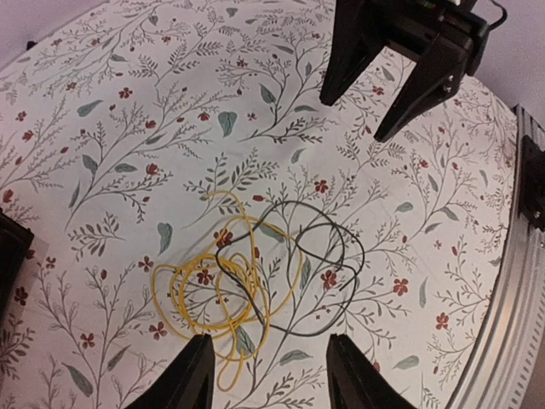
(1) does the gripper's pointing line pass within 2 inches of the matt printed table cover @ (x=150, y=106)
(a) Yes
(b) No
Solution: (b) No
(2) Advance the TCP 7 inches along its approach direction: would it remain short of the matt printed table cover @ (x=150, y=106)?
(a) No
(b) Yes
Solution: (b) Yes
